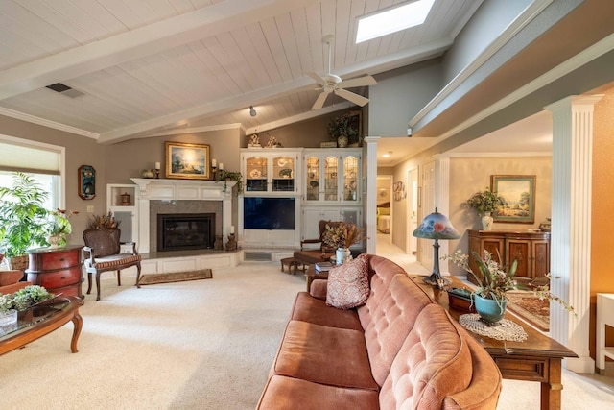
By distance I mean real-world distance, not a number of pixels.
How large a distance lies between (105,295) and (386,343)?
4.05 metres

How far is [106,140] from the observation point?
4664mm

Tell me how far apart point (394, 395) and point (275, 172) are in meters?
5.22

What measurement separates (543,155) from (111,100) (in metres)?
6.59

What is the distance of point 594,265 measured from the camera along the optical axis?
2.16 metres

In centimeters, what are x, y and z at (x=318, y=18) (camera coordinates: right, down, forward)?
(13, -195, 280)

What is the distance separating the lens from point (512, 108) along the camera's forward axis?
9.26 feet

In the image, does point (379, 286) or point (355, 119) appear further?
point (355, 119)

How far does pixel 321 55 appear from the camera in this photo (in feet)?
11.6

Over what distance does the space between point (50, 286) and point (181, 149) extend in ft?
10.1

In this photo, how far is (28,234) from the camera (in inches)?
129

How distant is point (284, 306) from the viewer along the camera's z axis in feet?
11.2

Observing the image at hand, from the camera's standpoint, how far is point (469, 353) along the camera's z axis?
0.95m

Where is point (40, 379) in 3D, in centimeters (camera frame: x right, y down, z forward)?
(-201, 132, 202)

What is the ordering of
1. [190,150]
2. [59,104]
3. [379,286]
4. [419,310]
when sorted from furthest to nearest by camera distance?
[190,150]
[59,104]
[379,286]
[419,310]

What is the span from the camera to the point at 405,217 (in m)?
6.73

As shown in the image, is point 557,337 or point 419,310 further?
point 557,337

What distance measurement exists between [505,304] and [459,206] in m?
3.52

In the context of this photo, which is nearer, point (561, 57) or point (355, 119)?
point (561, 57)

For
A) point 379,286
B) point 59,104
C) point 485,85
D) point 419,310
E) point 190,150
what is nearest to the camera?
point 419,310

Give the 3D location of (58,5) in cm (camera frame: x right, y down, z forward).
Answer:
(-182, -146, 196)

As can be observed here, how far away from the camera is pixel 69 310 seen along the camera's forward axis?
225 centimetres

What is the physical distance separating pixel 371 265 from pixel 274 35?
2.61 metres
